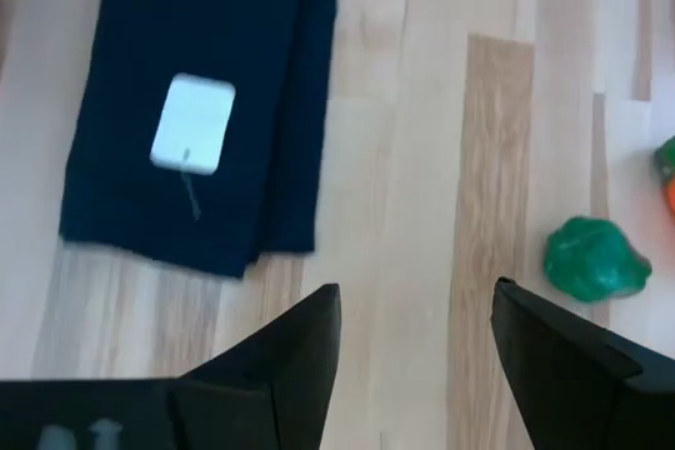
* **hand-cam up/down offset from the gripper's centerline to the dark blue cloth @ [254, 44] (millimetres; use signs: + is up):** +77
* **the dark blue cloth left/right from fingers (millimetres; count right as positive):** -81
* **the dark blue cloth along-axis offset from fingertips (millimetres):** 159
